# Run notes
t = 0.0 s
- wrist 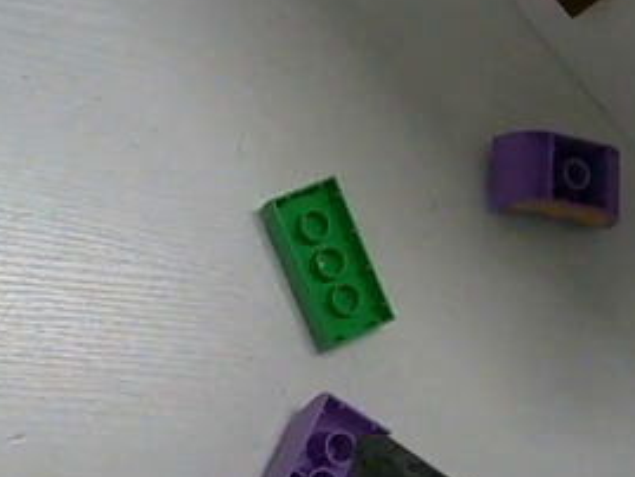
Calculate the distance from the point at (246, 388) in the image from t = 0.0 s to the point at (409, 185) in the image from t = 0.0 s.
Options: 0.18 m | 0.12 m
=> 0.12 m
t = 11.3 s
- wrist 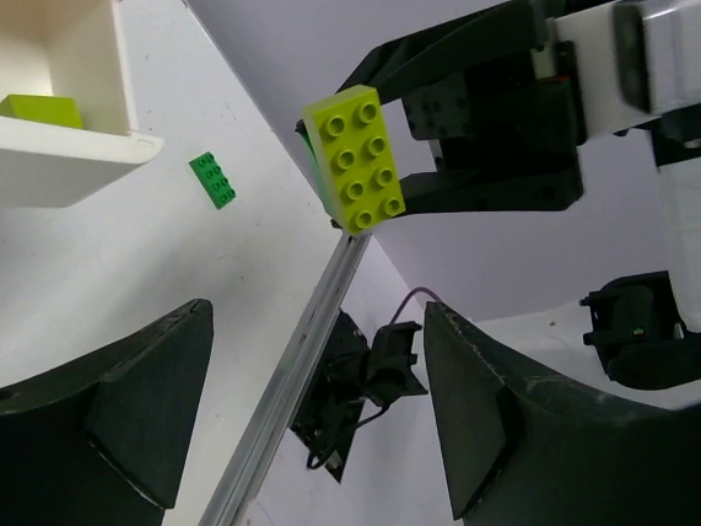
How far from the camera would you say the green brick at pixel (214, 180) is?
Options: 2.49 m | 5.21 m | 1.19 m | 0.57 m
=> 0.57 m
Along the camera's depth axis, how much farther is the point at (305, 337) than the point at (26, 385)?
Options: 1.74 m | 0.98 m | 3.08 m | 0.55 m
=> 0.55 m
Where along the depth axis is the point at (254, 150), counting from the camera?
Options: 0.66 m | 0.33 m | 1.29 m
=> 0.66 m
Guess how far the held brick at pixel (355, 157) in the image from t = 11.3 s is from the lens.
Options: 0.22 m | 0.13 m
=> 0.22 m
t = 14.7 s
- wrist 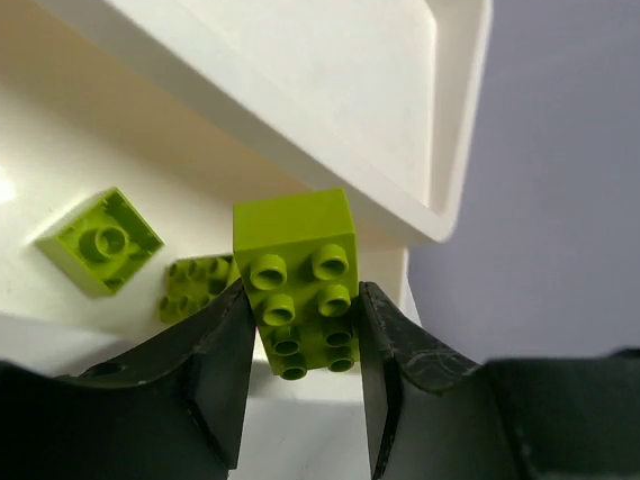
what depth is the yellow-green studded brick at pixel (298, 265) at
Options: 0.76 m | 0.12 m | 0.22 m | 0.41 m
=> 0.12 m
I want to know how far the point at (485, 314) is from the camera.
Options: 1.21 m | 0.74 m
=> 0.74 m
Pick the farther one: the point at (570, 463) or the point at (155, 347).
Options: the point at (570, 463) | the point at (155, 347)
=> the point at (155, 347)
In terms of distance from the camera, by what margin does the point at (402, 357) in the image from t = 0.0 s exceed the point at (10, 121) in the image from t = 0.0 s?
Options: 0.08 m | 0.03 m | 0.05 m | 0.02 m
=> 0.05 m
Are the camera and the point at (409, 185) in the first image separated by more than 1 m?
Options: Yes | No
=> No
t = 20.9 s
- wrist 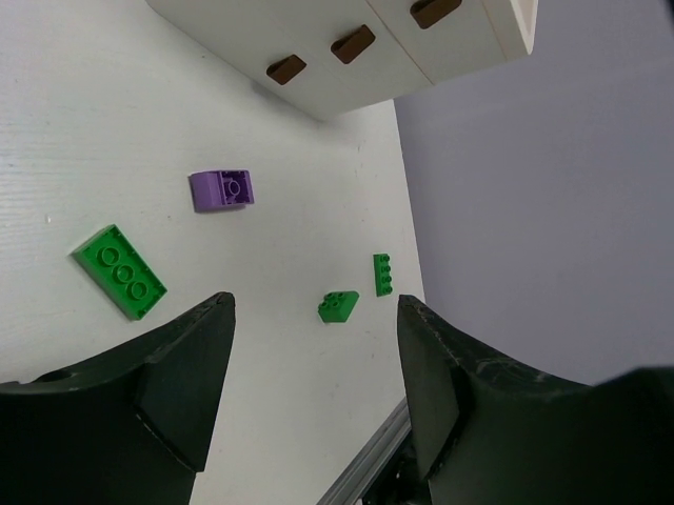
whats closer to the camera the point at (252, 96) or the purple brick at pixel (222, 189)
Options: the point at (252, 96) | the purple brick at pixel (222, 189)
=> the purple brick at pixel (222, 189)
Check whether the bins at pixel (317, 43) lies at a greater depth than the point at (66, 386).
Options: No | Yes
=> Yes
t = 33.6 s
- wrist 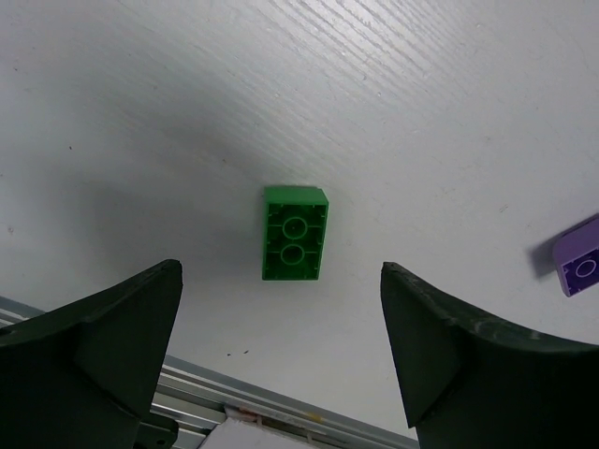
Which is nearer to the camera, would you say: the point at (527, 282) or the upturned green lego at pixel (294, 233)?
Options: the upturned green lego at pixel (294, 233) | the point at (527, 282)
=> the upturned green lego at pixel (294, 233)
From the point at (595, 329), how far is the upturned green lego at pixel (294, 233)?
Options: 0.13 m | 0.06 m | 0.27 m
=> 0.27 m
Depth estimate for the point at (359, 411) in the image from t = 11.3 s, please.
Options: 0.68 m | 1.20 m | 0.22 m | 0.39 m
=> 0.68 m
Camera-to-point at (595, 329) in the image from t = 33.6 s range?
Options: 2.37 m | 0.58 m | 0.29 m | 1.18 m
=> 0.29 m
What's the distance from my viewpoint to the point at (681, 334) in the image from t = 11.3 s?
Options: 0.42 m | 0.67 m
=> 0.42 m
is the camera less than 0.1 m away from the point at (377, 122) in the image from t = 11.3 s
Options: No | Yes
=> No
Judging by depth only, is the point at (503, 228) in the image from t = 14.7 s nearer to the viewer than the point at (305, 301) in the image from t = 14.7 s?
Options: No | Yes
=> No
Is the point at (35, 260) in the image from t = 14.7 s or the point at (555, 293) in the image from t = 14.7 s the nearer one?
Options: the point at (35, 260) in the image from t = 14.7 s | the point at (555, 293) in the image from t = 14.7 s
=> the point at (35, 260) in the image from t = 14.7 s
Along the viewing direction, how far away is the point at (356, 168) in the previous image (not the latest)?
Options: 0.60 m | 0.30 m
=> 0.60 m
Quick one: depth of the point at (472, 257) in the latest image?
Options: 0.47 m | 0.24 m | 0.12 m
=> 0.24 m
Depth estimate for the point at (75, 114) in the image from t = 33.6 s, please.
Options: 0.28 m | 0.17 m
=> 0.17 m
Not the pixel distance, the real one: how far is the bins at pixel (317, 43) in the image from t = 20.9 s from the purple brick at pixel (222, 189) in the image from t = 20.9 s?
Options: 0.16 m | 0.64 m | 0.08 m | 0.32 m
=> 0.16 m
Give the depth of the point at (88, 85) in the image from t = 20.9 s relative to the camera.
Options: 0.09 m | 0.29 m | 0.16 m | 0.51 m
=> 0.29 m
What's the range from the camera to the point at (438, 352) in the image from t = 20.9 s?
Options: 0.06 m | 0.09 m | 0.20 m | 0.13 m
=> 0.09 m
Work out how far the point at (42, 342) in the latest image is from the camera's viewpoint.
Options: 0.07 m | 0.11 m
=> 0.07 m
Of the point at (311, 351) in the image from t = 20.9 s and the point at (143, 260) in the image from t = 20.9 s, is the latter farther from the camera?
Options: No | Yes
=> No
